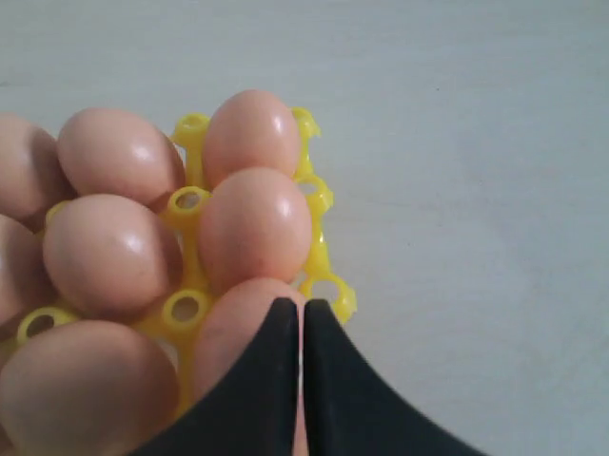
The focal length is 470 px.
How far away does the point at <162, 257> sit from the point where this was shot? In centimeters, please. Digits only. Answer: 15.9
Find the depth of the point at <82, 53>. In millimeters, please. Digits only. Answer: 305
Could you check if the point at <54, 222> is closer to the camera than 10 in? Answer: yep
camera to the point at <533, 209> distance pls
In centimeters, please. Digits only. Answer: 22.2
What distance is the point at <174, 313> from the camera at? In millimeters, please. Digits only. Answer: 155
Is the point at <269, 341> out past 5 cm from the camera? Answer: yep
